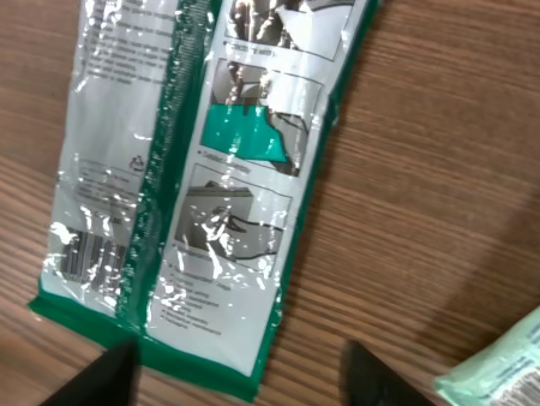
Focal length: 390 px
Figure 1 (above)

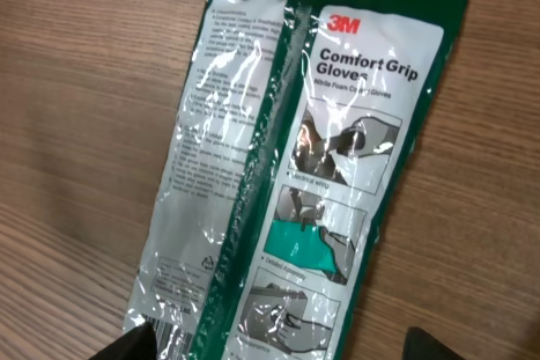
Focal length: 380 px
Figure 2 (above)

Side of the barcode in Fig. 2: left.
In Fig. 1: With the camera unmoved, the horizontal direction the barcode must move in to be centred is left.
